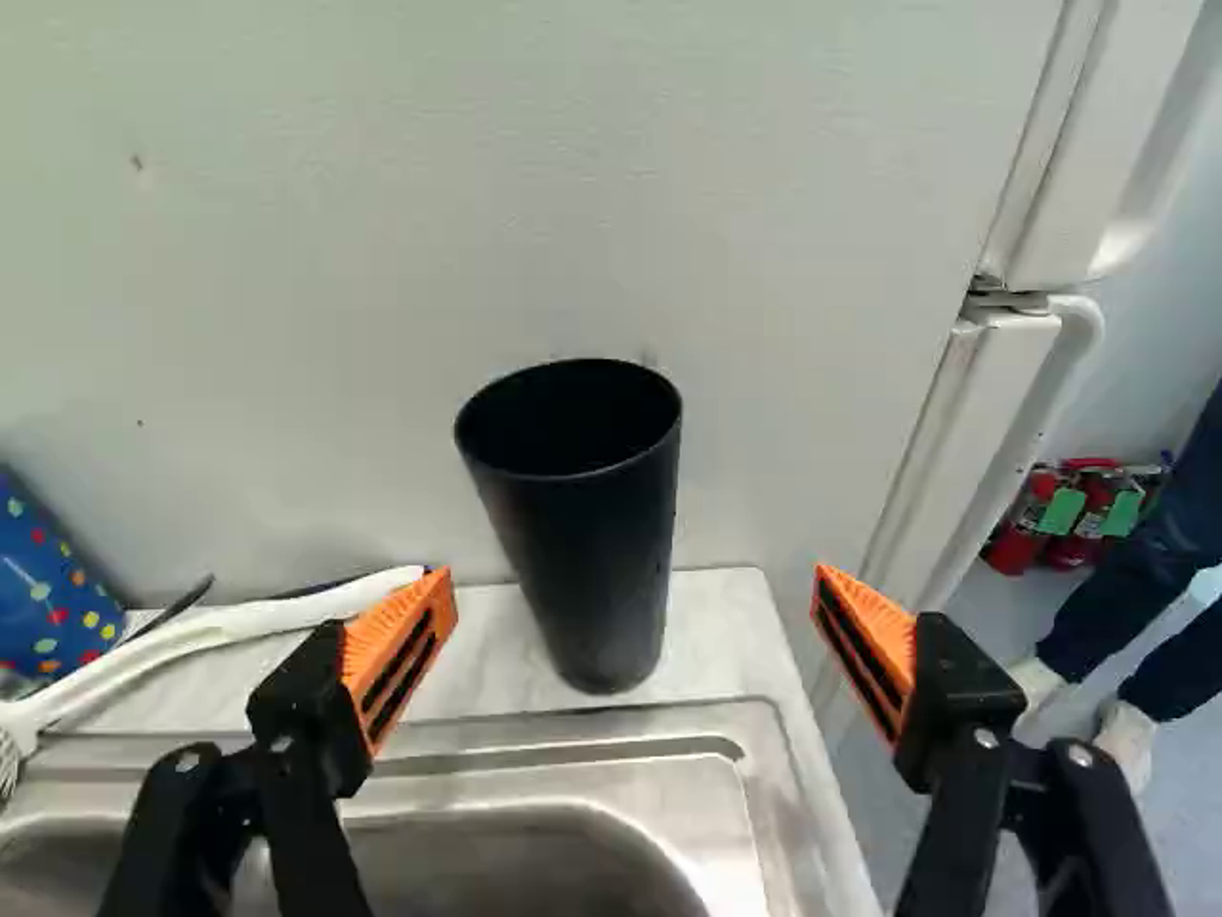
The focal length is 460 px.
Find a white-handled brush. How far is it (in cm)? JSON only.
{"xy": [212, 631], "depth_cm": 27.8}
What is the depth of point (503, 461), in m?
0.20
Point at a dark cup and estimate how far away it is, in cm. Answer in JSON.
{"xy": [583, 535], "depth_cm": 16.5}
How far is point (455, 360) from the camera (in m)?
0.22
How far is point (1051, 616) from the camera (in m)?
1.31
